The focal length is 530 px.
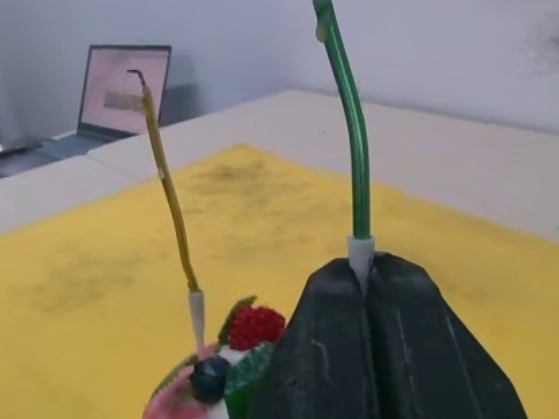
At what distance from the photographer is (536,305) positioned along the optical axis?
0.303 meters

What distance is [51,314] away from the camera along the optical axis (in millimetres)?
354

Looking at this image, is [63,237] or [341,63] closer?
[341,63]

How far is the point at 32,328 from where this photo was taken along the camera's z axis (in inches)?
13.51

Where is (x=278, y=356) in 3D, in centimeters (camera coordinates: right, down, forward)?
(0.0, 2.0, 7.1)

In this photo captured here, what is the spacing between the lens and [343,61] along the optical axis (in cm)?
9.5

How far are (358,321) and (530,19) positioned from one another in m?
0.671

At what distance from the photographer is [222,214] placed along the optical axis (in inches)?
18.49

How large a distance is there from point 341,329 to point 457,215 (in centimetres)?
37.4

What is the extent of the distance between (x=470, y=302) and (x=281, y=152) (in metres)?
0.382

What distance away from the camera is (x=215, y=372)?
16.3 cm

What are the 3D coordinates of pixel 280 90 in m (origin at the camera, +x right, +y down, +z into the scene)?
(0.001, -0.231, 1.033)

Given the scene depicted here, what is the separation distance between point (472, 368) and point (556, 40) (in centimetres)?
65.9

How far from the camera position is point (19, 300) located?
376 mm

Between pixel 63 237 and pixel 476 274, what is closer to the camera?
pixel 476 274

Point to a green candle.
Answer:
(344,100)

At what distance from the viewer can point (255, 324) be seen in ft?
0.572

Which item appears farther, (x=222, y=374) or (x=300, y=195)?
(x=300, y=195)
